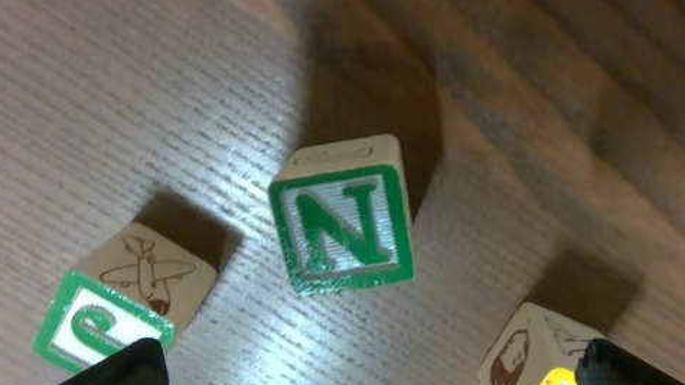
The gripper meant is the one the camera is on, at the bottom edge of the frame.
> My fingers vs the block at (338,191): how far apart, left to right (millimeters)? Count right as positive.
-6
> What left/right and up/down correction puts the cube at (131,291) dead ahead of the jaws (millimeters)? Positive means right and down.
-58, 0
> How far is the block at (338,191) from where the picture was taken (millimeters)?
102
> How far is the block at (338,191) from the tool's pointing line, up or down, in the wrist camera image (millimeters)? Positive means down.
-29
